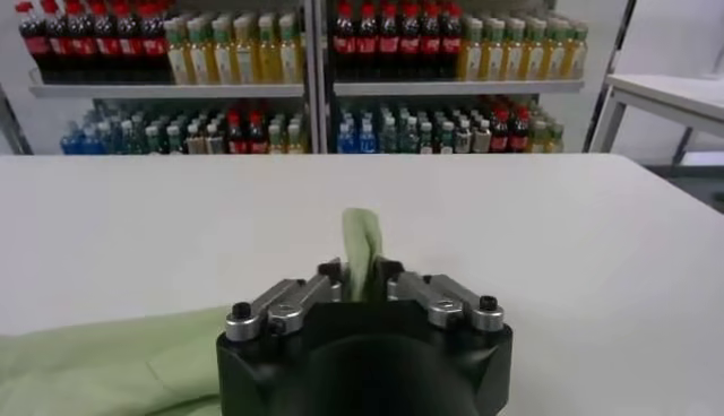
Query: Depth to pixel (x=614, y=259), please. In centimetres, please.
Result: 31.2
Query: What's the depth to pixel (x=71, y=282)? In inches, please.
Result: 11.0
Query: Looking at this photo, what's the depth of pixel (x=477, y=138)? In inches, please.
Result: 53.0
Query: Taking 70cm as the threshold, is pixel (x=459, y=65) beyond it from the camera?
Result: Yes.
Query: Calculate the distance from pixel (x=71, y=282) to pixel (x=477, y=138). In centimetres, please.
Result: 127.8
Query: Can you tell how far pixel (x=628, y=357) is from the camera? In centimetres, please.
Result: 22.6
